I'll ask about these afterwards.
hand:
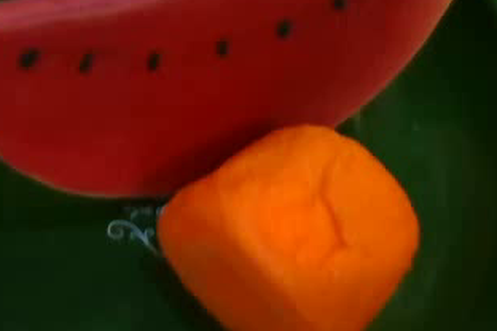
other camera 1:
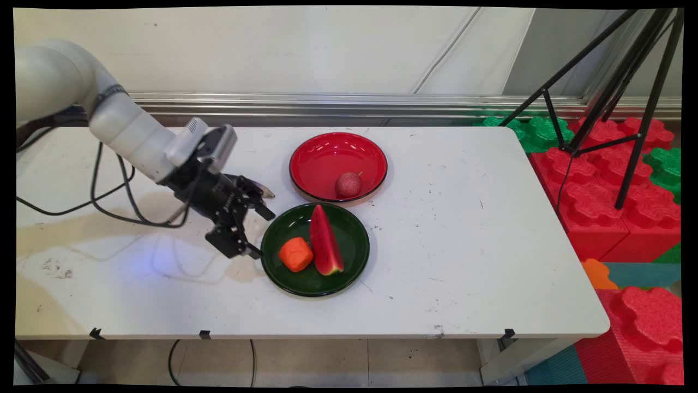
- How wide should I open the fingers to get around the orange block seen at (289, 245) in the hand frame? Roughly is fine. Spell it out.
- Seven centimetres.
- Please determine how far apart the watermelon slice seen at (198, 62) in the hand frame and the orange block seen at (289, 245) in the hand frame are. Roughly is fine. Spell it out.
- Six centimetres.
